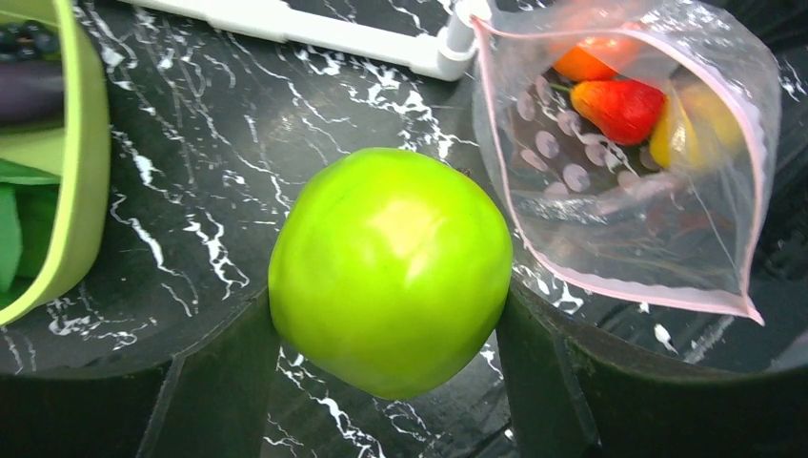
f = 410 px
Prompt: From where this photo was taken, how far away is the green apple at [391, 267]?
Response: 104 mm

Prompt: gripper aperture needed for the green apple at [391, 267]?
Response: 69 mm

